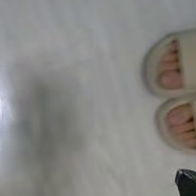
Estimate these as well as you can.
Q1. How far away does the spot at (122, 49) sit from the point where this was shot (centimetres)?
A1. 69 cm.

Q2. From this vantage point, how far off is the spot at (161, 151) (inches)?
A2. 28 in.

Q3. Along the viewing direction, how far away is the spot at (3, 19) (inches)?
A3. 25 in.

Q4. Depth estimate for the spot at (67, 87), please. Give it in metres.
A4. 0.67 m.

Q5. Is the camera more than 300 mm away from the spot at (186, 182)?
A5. Nope.

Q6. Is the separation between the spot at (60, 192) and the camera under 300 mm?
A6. Nope.

